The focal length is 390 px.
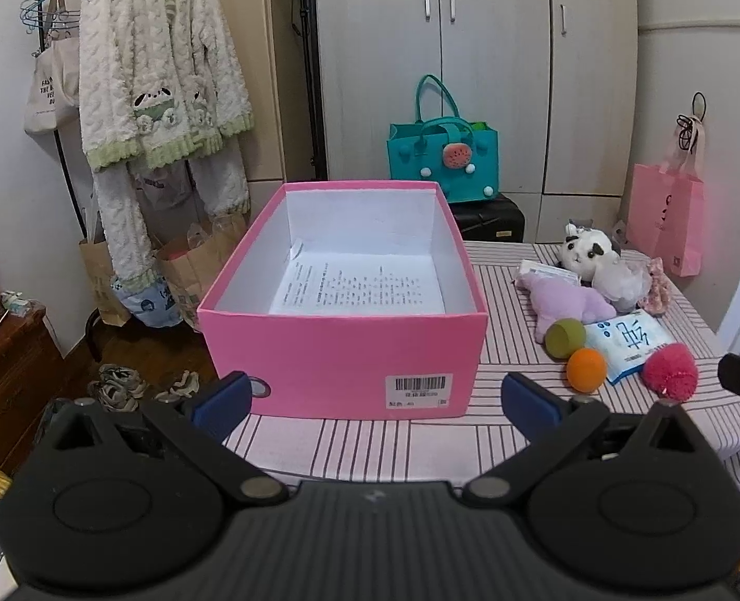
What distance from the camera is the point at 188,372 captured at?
1185mm

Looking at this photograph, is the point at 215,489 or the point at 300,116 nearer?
the point at 215,489

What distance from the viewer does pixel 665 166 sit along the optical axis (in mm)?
845

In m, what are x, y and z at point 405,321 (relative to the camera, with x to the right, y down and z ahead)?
(0.023, 0.013, 0.249)

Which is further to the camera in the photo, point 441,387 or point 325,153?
point 325,153

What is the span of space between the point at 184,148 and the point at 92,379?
0.95 metres

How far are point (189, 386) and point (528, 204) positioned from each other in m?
1.28

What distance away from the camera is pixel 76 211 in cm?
113.0

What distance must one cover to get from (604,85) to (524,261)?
976 millimetres

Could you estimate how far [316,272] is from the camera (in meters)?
0.51

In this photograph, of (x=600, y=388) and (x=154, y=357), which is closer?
(x=600, y=388)

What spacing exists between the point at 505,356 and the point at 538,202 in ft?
3.34

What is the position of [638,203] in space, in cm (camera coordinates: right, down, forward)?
(83.3, -29.1, 96.6)

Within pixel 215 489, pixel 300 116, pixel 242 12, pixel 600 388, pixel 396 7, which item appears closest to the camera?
pixel 215 489

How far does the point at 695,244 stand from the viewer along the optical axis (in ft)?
2.45

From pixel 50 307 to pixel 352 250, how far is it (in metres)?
1.27

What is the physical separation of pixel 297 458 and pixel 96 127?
80.0 centimetres

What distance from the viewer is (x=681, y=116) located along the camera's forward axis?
711mm

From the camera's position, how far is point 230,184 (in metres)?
1.20

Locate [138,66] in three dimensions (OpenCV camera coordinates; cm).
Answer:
(-54.9, -54.3, 66.7)

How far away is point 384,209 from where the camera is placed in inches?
19.76

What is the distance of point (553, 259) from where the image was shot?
1.750 feet

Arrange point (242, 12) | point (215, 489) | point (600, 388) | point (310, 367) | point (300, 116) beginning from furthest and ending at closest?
point (300, 116) > point (242, 12) > point (600, 388) > point (310, 367) > point (215, 489)
